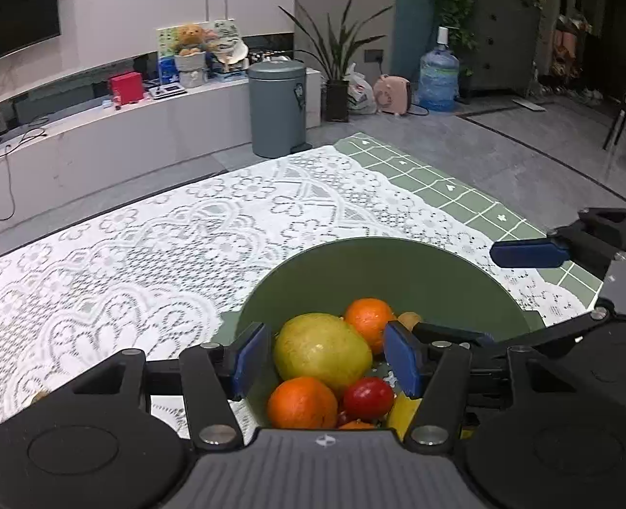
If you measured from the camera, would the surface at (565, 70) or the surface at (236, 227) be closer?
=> surface at (236, 227)
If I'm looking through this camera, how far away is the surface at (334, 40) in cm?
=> 169
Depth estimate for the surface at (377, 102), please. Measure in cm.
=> 205
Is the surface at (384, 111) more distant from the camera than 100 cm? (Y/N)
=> Y.
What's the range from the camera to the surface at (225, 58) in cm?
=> 151
